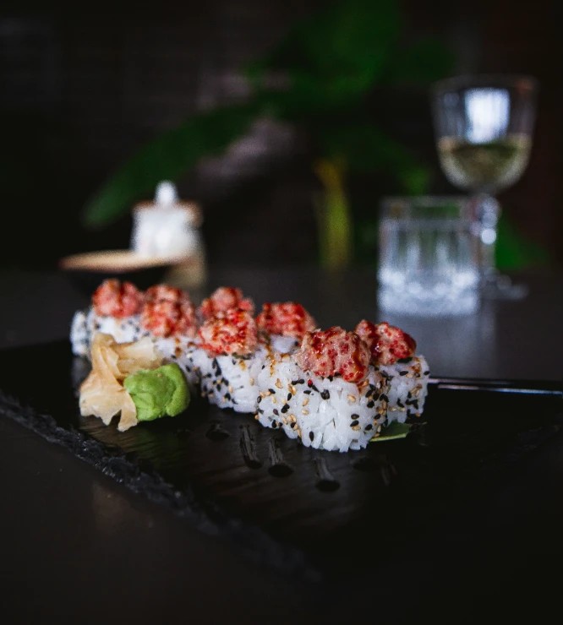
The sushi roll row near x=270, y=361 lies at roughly forty-three centimetres from the camera.
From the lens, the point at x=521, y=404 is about forty-four centimetres away.
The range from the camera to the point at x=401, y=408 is forty-two centimetres.
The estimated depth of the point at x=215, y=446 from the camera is forty-one centimetres.
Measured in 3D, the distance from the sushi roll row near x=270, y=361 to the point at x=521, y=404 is ten centimetres.
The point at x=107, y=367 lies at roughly forty-three centimetres from the camera.
